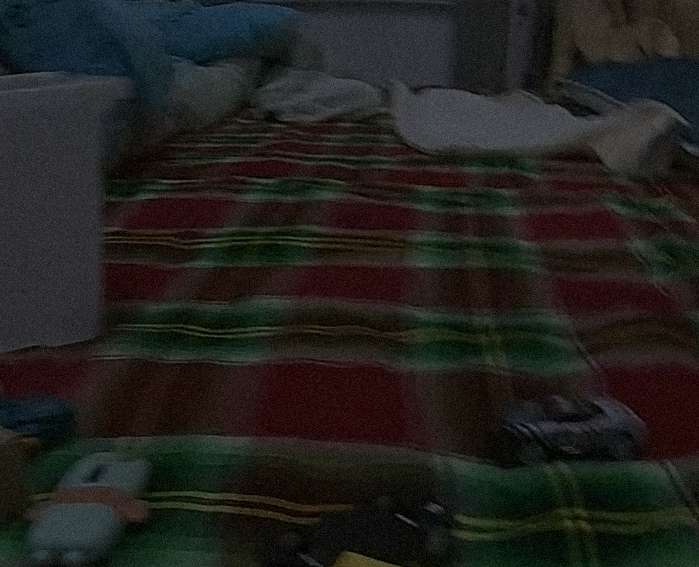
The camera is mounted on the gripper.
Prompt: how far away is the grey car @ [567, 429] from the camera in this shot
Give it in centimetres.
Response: The distance from the camera to the grey car @ [567, 429] is 30.2 cm.

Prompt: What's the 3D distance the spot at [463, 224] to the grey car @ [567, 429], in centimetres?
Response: The 3D distance between the spot at [463, 224] and the grey car @ [567, 429] comes to 34.6 cm.

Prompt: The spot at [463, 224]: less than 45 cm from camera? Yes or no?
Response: no

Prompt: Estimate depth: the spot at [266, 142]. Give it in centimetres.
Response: Judging by eye, the spot at [266, 142] is 99.1 cm from the camera.

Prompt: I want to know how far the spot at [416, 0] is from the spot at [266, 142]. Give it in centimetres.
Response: The distance separating the spot at [416, 0] and the spot at [266, 142] is roughly 128.1 cm.

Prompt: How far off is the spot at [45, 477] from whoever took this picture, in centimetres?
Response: Seen from the camera, the spot at [45, 477] lies at a depth of 28.4 cm.

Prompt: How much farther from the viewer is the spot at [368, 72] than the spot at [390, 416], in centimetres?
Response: Seen from the camera, the spot at [368, 72] lies further off than the spot at [390, 416] by about 183.8 cm.

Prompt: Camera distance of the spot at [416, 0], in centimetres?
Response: The spot at [416, 0] has a depth from the camera of 209.4 cm.

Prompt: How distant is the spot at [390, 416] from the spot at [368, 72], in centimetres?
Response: A straight line from the spot at [368, 72] to the spot at [390, 416] would be 194.4 cm long.

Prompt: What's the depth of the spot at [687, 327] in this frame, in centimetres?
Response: Relative to the camera, the spot at [687, 327] sits at a depth of 43.4 cm.

